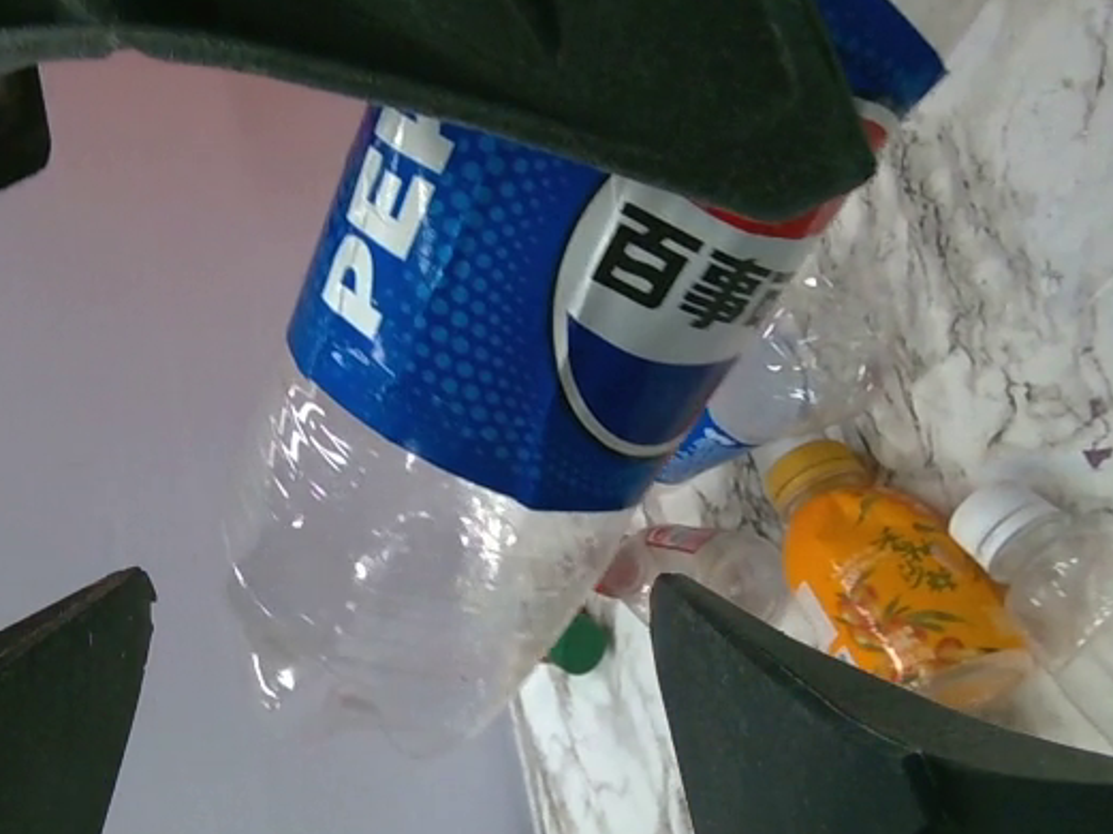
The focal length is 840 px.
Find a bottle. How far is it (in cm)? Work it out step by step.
Position in the image: (898, 604)
Edges: (816, 628), (946, 523)
Apparent size = sqrt((946 - 816)**2 + (628 - 523)**2) = 167 px
Actual size ~ 6.4 cm
Distance from the camera = focal length * actual size / apparent size = 840 * 6.4 / 167 = 32.2 cm
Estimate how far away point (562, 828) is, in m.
0.719
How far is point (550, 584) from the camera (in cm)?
12.9
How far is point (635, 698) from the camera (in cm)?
57.6
